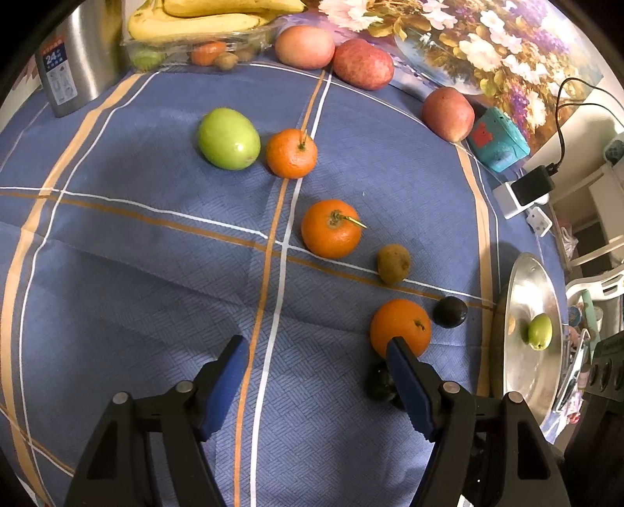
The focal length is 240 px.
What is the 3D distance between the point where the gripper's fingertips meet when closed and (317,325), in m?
0.01

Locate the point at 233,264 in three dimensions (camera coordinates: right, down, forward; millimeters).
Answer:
(-48, -6, 135)

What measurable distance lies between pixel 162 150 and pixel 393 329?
20.5cm

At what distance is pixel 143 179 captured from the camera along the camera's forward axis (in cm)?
12.8

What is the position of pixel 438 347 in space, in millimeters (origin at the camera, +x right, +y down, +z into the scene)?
(98, 58, 166)

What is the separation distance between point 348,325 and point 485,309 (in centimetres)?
15.8

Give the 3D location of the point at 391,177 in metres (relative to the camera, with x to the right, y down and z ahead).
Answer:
(0.068, -0.086, 0.194)

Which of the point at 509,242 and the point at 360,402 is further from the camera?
the point at 509,242

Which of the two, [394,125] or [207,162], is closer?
[207,162]

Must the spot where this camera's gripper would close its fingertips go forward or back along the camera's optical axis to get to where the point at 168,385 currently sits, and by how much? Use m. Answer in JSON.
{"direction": "back", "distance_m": 0.025}

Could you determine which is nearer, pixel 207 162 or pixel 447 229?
pixel 207 162

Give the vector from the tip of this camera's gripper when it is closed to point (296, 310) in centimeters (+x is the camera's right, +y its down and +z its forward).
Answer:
(-1.1, -1.3, 1.0)

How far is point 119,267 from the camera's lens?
11.1 cm

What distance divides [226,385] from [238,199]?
0.11 m

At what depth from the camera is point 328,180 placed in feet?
0.57

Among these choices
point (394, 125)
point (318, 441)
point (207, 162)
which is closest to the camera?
point (318, 441)

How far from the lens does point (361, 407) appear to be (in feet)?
0.45

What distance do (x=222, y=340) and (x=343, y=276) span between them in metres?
0.09

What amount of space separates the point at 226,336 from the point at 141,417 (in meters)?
0.07

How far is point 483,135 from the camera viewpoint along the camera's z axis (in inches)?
10.29

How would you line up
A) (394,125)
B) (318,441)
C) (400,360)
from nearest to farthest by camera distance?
1. (400,360)
2. (318,441)
3. (394,125)

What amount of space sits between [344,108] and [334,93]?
29mm

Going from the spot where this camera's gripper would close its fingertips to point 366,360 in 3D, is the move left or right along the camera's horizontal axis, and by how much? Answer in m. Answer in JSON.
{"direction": "right", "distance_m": 0.033}

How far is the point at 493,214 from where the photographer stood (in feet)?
0.77

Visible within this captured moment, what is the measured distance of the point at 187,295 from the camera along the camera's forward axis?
0.402ft

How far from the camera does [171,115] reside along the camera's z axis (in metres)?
0.15

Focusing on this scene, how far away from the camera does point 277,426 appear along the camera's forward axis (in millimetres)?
118
